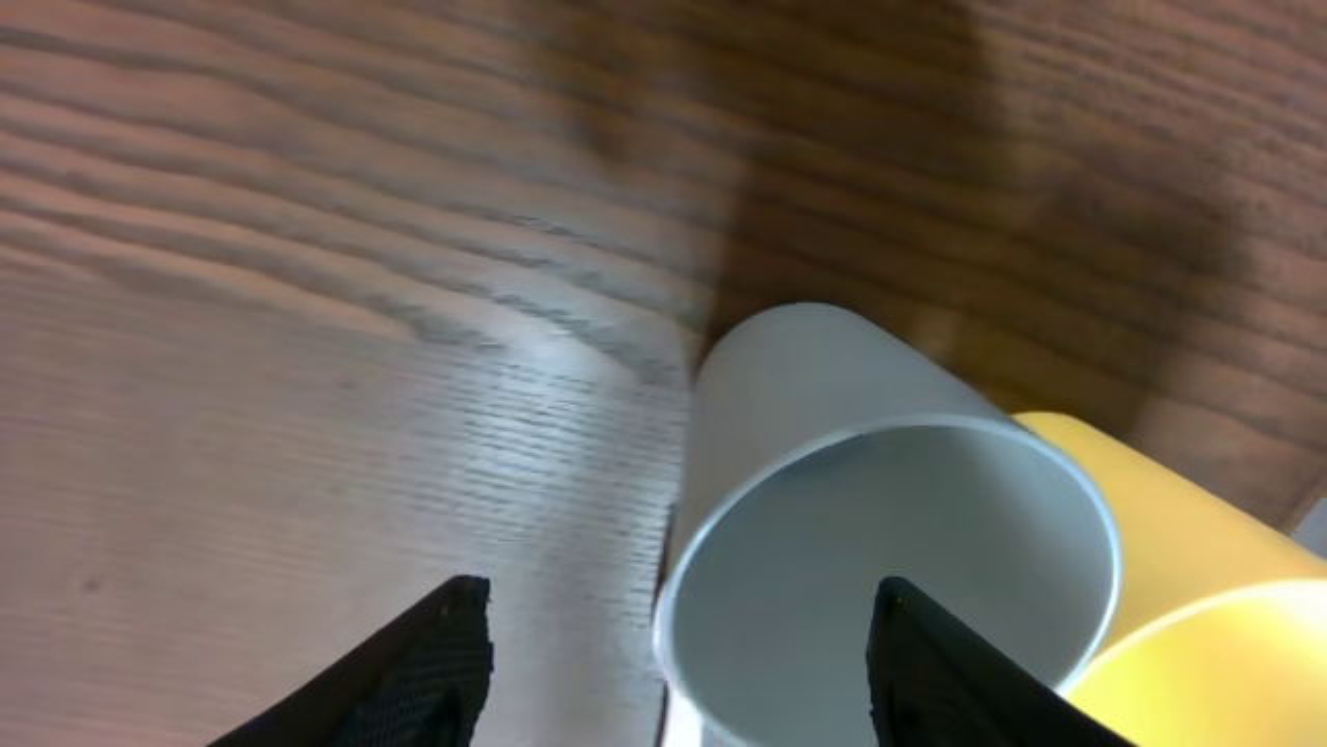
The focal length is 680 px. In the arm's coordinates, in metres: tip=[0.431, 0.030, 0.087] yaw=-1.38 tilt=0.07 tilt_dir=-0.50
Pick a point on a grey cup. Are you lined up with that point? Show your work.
Grey cup: pixel (882, 550)
Going straight down, the gripper lands at: (648, 359)
Error right in the image ≈ 0.056 m
Error up in the image ≈ -0.033 m
Image right, in the arm's axes = (cos(yaw), sin(yaw)) = (cos(-1.38), sin(-1.38)) = (0.190, -0.982)
Image up, in the arm's axes = (-sin(yaw), cos(yaw)) = (0.982, 0.190)
Move = error right × image right + error up × image up = 0.056 × (0.190, -0.982) + (-0.033) × (0.982, 0.190) = (-0.022, -0.061) m
Goal = tip + move = (0.431, 0.030) + (-0.022, -0.061) = (0.409, -0.031) m
Distance to move = √((-0.022)² + (-0.061)²) = 0.065 m
Lined up (within 0.02 m)? 0.065 ≥ 0.02, so no
